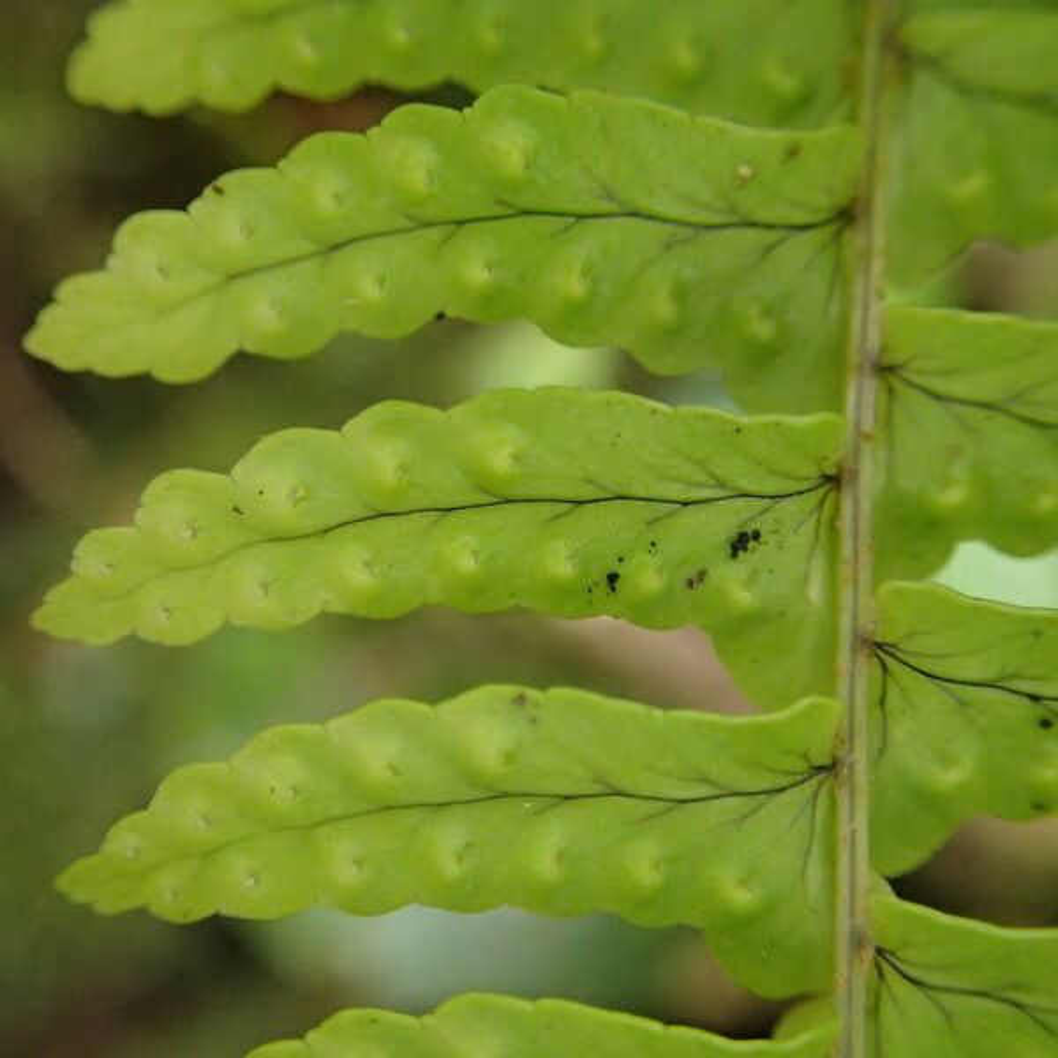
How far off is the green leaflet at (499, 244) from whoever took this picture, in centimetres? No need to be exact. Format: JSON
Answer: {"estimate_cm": 8}
